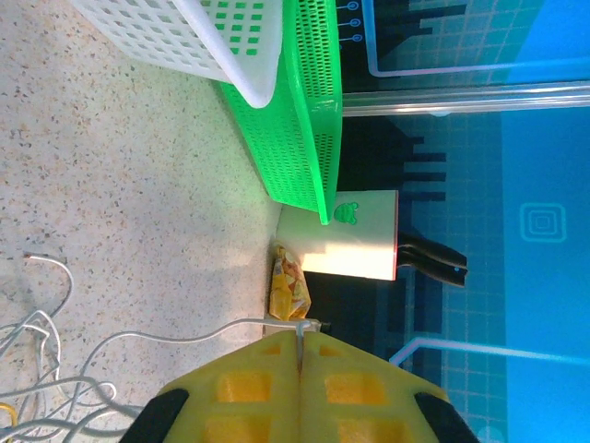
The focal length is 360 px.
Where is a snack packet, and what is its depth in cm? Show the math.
Pixel: (289, 294)
Edge pixels: (288, 320), (294, 256)
Span in the image = √((294 - 288)² + (320 - 256)²) = 64 px
Physical span ≈ 10.8 cm
Depth = focal length · physical span / span in the image = 360 · 10.8 / 64 = 60.8 cm
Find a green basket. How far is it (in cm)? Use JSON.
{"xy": [293, 134], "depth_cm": 39.3}
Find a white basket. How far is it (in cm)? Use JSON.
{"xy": [209, 23], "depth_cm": 17.5}
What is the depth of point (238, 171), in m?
0.466
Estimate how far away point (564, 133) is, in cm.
69.8
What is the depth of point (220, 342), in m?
0.436
